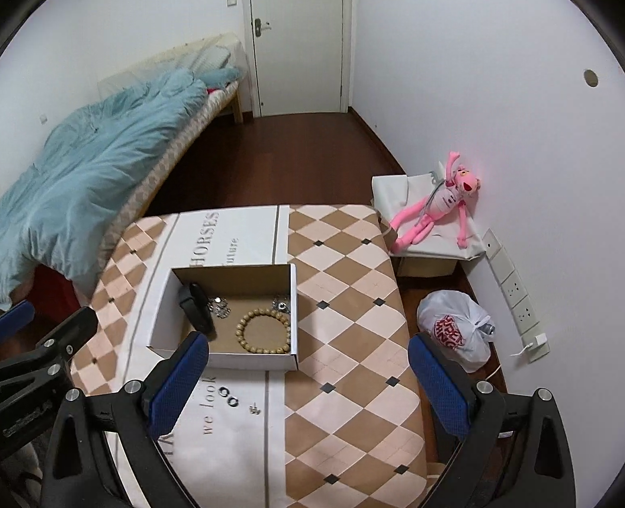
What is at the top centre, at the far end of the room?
It is a closed white door.
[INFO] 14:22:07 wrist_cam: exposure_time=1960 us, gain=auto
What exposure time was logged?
The logged exposure time was 1960 us.
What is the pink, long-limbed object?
Toy
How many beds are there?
One
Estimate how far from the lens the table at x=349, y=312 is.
345 mm.
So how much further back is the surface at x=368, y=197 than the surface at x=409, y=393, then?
999 mm.
